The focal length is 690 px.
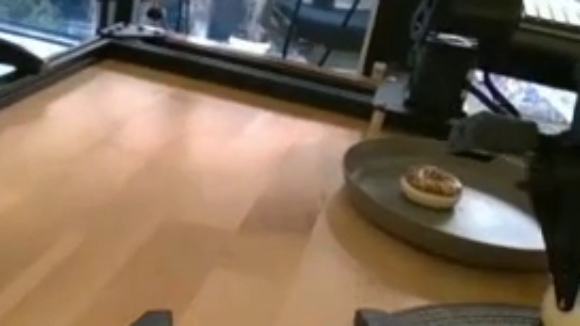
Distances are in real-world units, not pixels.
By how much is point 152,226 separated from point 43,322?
125mm

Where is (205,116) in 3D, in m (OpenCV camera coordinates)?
(-0.084, -0.045, 0.675)

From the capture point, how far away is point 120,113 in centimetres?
63.6

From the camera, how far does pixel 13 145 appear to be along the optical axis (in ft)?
1.72

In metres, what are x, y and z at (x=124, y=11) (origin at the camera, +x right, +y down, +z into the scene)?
(-0.609, -0.550, 2.521)

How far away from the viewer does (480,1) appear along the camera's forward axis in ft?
2.23

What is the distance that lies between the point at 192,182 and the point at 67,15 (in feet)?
10.78

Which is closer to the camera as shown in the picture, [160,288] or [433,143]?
[160,288]

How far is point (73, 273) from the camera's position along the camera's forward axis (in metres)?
0.38

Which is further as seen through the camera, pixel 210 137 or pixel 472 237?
pixel 210 137

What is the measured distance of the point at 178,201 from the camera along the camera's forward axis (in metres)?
0.49

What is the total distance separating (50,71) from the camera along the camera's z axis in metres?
0.67

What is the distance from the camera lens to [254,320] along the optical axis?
378 millimetres

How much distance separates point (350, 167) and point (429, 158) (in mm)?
110

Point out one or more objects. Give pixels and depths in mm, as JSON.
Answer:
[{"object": "small donut", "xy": [433, 186], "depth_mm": 566}]

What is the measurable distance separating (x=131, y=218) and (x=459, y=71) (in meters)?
0.41

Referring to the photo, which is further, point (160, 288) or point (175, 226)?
point (175, 226)

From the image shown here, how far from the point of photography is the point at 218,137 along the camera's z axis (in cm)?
62.5
